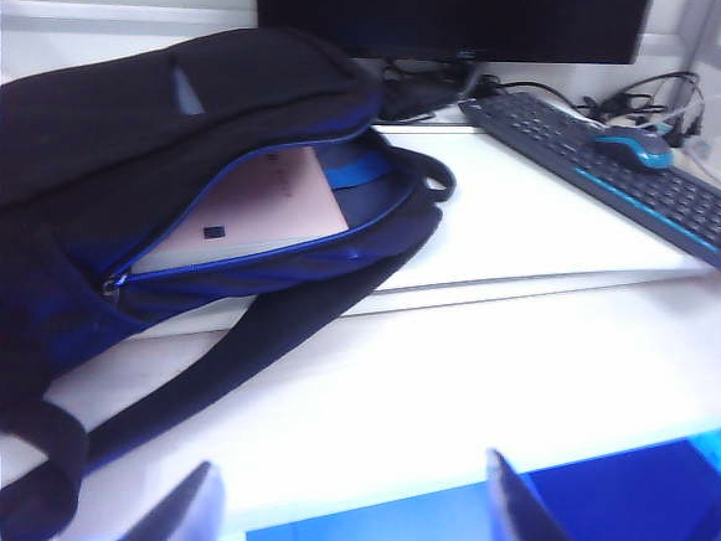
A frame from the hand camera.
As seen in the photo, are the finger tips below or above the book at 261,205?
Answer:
Below
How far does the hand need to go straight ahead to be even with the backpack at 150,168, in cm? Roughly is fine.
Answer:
28 cm
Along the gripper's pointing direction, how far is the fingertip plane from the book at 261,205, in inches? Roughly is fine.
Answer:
14 in
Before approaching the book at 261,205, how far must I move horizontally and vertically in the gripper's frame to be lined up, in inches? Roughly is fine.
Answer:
5 in to the left / 5 in down
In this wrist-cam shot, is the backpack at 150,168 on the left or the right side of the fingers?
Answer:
Left
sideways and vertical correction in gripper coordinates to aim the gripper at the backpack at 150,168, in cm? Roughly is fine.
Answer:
16 cm to the left / 5 cm down
